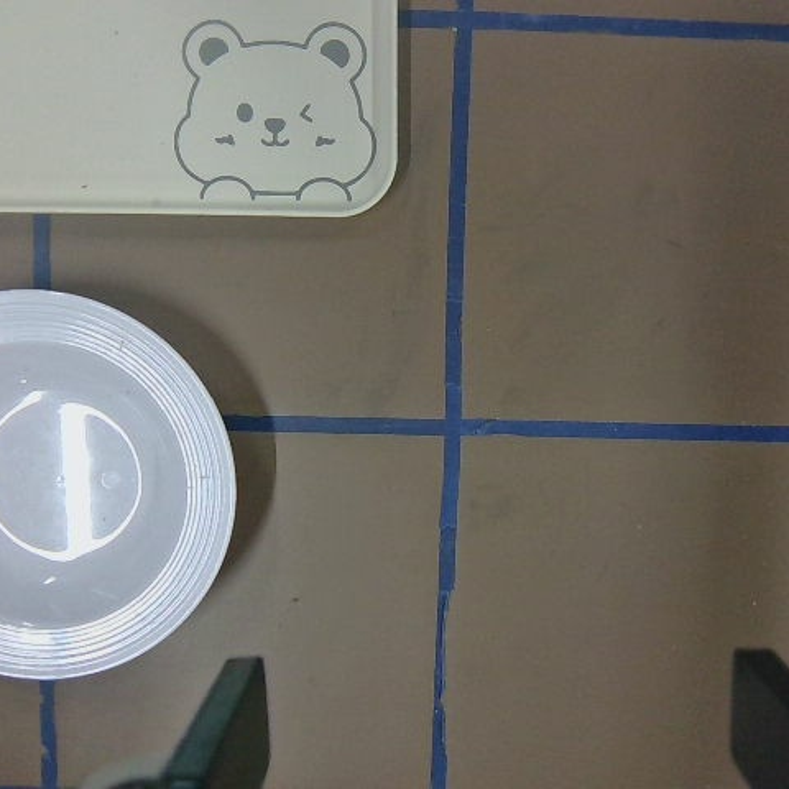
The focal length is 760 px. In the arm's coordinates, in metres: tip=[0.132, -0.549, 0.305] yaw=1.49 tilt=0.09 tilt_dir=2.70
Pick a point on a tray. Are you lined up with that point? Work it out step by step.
Tray: at (66, 106)
Going straight down, the gripper lands at: (443, 475)
Error right in the image ≈ -0.212 m
Error up in the image ≈ 0.223 m
Image right, in the arm's axes = (cos(yaw), sin(yaw)) = (cos(1.49), sin(1.49)) = (0.081, 0.997)
Image up, in the arm's axes = (-sin(yaw), cos(yaw)) = (-0.997, 0.081)
Move = error right · image right + error up · image up = -0.212 · (0.081, 0.997) + 0.223 · (-0.997, 0.081) = (-0.240, -0.193) m
Target = tip + move = (0.132, -0.549) + (-0.240, -0.193) = (-0.108, -0.742) m
Distance to move = √((-0.240)² + (-0.193)²) = 0.308 m
Lined up (within 0.02 m)? 0.308 ≥ 0.02, so no
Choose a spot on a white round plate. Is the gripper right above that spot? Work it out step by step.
White round plate: at (74, 489)
Going straight down, the gripper lands at: (443, 475)
Error right in the image ≈ -0.222 m
Error up in the image ≈ -0.001 m
Image right, in the arm's axes = (cos(yaw), sin(yaw)) = (cos(1.49), sin(1.49)) = (0.081, 0.997)
Image up, in the arm's axes = (-sin(yaw), cos(yaw)) = (-0.997, 0.081)
Move = error right · image right + error up · image up = -0.222 · (0.081, 0.997) + (-0.001) · (-0.997, 0.081) = (-0.017, -0.221) m
Target = tip + move = (0.132, -0.549) + (-0.017, -0.221) = (0.115, -0.770) m
Distance to move = √((-0.017)² + (-0.221)²) = 0.222 m
Lined up (within 0.02 m)? 0.222 ≥ 0.02, so no
